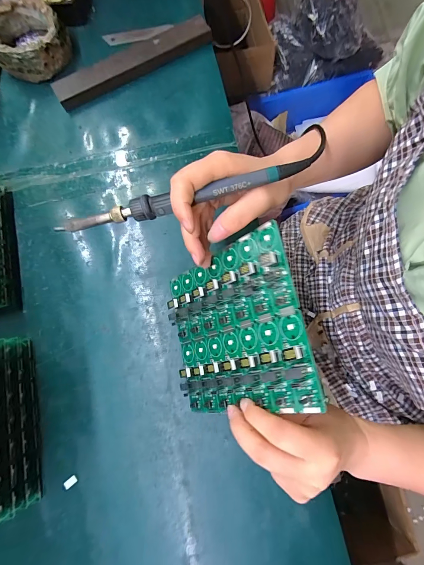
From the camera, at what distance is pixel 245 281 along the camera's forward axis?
23.1 centimetres

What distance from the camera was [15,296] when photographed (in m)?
0.326

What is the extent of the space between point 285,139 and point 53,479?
3.049 ft

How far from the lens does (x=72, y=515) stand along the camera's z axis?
0.284 meters

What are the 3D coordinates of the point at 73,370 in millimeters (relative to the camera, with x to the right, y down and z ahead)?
(-137, 89, 310)

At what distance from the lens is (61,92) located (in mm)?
361

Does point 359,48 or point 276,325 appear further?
point 359,48

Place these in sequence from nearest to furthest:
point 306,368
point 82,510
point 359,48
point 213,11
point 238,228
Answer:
point 306,368
point 238,228
point 82,510
point 213,11
point 359,48

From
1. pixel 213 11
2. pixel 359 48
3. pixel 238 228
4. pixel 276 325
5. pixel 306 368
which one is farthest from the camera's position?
pixel 359 48

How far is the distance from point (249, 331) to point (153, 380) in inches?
5.06

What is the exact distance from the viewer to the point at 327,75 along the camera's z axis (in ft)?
2.938

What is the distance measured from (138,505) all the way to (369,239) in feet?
1.047

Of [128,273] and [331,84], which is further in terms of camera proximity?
[331,84]

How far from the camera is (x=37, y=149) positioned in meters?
0.368

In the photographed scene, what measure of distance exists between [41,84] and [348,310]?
0.479 m

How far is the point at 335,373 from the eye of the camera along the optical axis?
376 mm

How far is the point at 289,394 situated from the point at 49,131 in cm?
40.1

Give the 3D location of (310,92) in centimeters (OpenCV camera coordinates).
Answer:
(33.5, -63.5, 92.9)

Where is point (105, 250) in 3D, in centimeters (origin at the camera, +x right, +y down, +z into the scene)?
(-11.4, -3.5, 33.3)

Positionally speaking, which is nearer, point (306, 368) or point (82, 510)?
point (306, 368)

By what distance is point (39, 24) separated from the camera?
0.391 metres

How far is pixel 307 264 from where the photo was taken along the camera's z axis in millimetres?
416

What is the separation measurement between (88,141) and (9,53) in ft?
0.392
